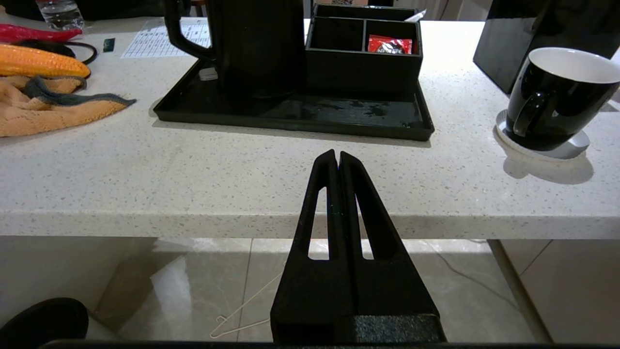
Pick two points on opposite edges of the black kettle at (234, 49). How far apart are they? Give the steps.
Physical size ≈ 17.3 cm
Edge pixels: (179, 49), (304, 49)
Size in pixels = 304 − 179 = 125 px
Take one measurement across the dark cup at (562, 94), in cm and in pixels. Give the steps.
Physical size ≈ 12.2 cm
Edge pixels: (541, 149), (580, 50)
Size in pixels = √((580 − 541)² + (149 − 50)²) = 106 px
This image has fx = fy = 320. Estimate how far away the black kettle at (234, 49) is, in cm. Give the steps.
Depth = focal length × physical size / size in pixels = 320 × 17.3 / 125 = 44.3 cm
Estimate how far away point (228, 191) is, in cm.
33.2
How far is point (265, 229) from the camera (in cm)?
32.0
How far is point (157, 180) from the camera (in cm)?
34.4
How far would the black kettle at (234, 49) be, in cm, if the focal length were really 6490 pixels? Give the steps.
Depth = focal length × physical size / size in pixels = 6490 × 17.3 / 125 = 898.2 cm
